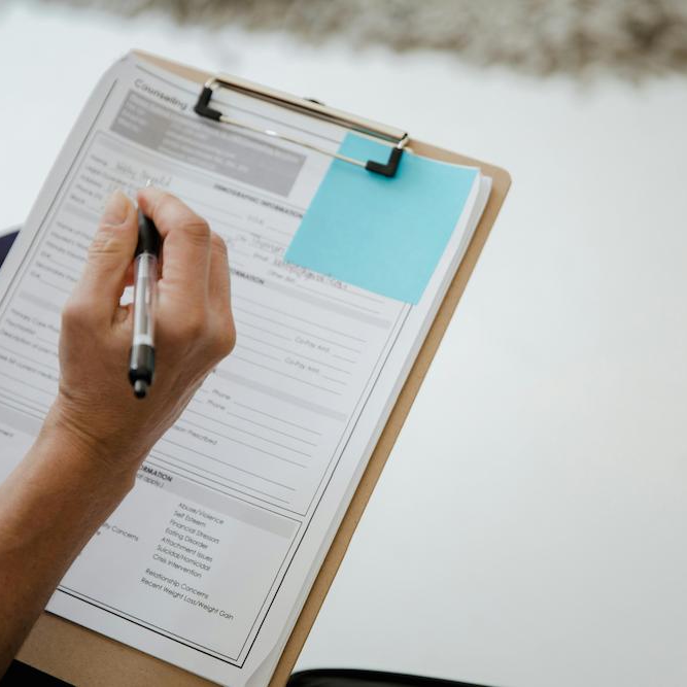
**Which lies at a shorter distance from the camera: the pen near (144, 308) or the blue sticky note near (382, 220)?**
the pen

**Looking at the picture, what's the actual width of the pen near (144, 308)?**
0.9cm

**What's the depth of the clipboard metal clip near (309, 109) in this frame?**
51.8cm

